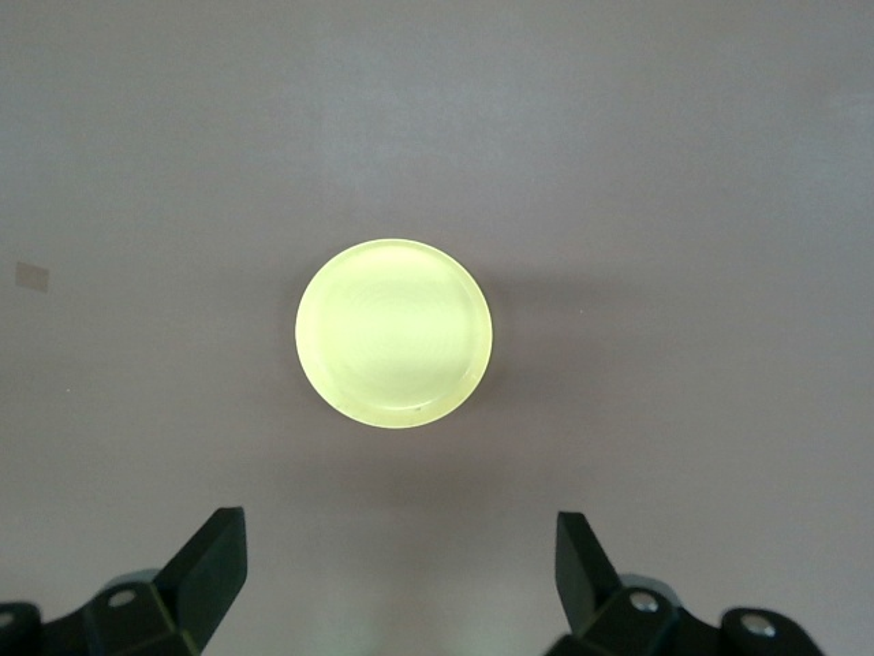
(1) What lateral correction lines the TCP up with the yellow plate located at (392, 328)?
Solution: Left by 3.2 cm.
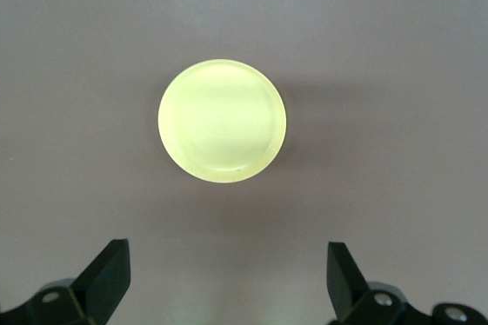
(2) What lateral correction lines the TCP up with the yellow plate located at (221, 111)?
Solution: Left by 3.4 cm.
